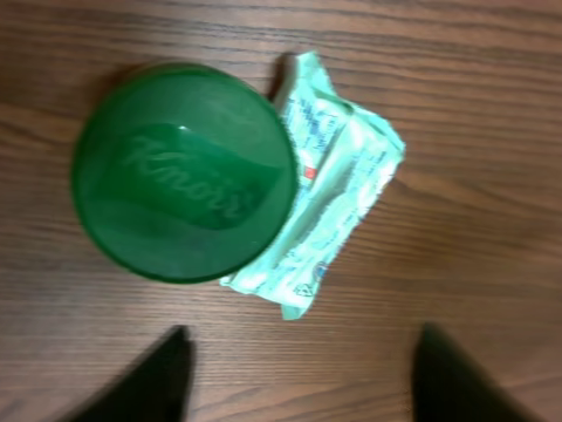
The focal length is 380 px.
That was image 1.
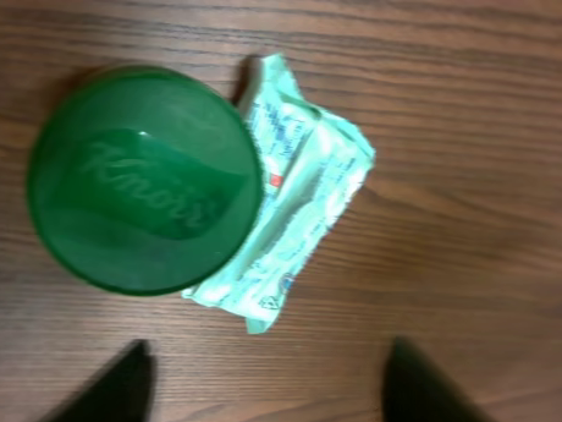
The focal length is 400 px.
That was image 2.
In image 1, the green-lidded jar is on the left.
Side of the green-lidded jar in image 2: left.
